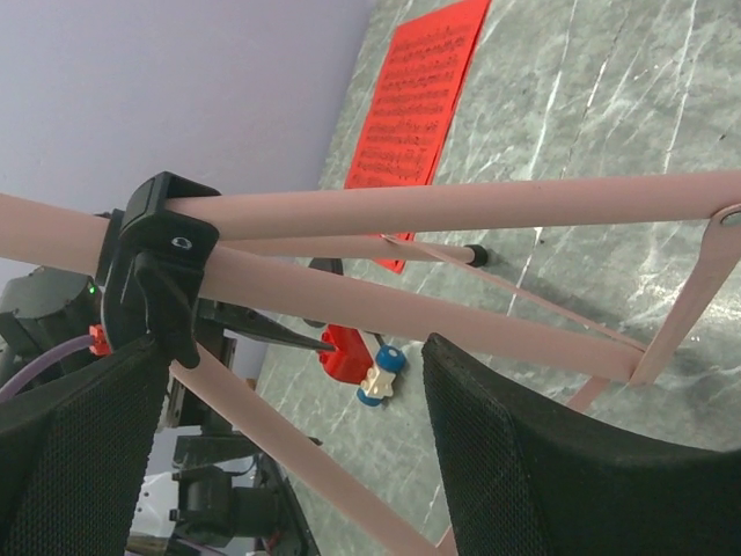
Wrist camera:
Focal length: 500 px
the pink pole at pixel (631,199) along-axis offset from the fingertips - 2 centimetres
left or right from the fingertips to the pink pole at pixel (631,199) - right
